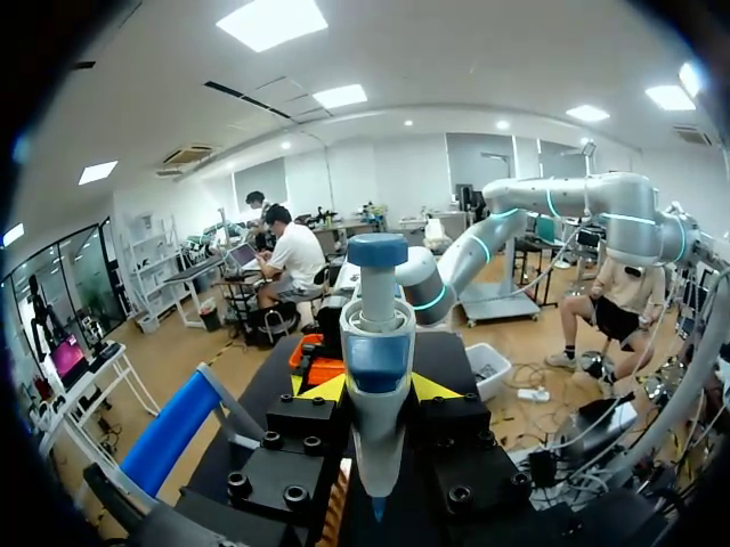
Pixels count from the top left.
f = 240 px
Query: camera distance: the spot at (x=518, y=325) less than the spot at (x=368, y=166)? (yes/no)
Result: Yes.
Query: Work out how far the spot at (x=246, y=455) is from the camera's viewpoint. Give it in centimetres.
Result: About 41 centimetres.
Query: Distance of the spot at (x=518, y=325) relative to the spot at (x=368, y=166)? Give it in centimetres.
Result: About 434 centimetres.
